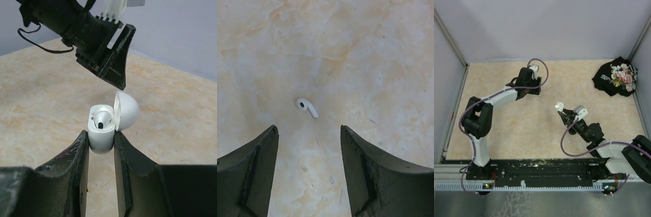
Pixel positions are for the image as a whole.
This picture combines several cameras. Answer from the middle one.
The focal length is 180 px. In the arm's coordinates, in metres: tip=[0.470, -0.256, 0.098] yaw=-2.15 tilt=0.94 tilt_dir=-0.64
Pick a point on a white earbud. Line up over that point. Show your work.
White earbud: at (307, 107)
Where the gripper would land: (305, 126)
Gap right in the picture ≈ 0.002 m
Gap up in the picture ≈ 0.024 m
Picture right, in the arm's axes = (cos(yaw), sin(yaw)) = (cos(-2.15), sin(-2.15)) = (-0.547, -0.837)
Picture up, in the arm's axes = (-sin(yaw), cos(yaw)) = (0.837, -0.547)
Move = gap right * picture right + gap up * picture up = 0.002 * (-0.547, -0.837) + 0.024 * (0.837, -0.547) = (0.019, -0.015) m
Target = tip + move = (0.470, -0.256) + (0.019, -0.015) = (0.489, -0.271) m
Distance to move = sqrt(0.019^2 + (-0.015)^2) = 0.024 m
Lined up already (within 0.02 m)? 0.024 >= 0.02, so no
